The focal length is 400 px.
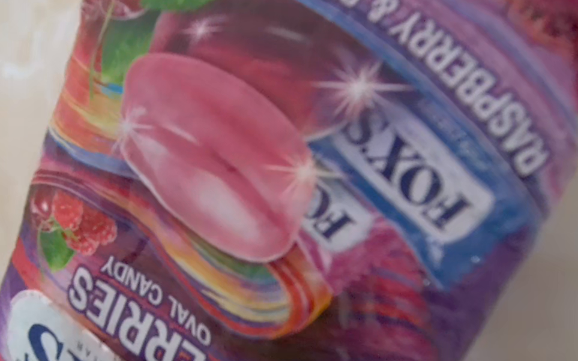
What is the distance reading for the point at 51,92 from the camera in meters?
0.139

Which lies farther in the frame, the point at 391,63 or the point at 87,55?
the point at 87,55

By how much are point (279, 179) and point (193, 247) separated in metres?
0.023

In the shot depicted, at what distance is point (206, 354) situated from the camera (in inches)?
3.09

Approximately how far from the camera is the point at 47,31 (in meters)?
0.142

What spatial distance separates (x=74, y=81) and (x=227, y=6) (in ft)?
0.150

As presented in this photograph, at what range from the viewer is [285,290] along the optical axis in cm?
7.7

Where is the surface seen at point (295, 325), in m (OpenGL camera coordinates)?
(0.001, -0.026, -0.076)

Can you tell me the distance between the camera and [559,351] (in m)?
0.093

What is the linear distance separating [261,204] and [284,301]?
1.8cm

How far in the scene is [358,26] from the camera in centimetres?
8.5

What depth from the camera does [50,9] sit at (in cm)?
14.2

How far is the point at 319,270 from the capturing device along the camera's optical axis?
7.7 cm

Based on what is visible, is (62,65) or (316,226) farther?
(62,65)

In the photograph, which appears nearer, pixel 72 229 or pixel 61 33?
pixel 72 229

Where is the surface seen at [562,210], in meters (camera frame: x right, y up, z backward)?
(0.053, -0.007, -0.096)

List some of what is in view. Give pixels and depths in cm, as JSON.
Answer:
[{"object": "purple berry-candy packet", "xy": [247, 181], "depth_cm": 8.2}]

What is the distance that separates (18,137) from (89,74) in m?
0.069
